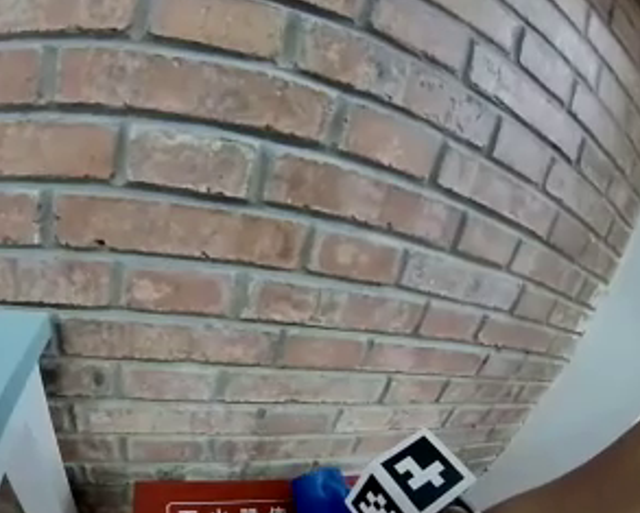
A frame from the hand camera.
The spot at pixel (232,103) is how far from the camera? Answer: Approx. 27.9 cm.
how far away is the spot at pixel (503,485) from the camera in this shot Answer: Approx. 67.7 cm.
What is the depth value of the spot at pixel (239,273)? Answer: Approx. 32.4 cm.
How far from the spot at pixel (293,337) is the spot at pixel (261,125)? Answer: Approx. 22.0 cm.
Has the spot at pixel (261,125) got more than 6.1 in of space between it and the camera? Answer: Yes.
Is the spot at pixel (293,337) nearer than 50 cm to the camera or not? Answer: Yes.
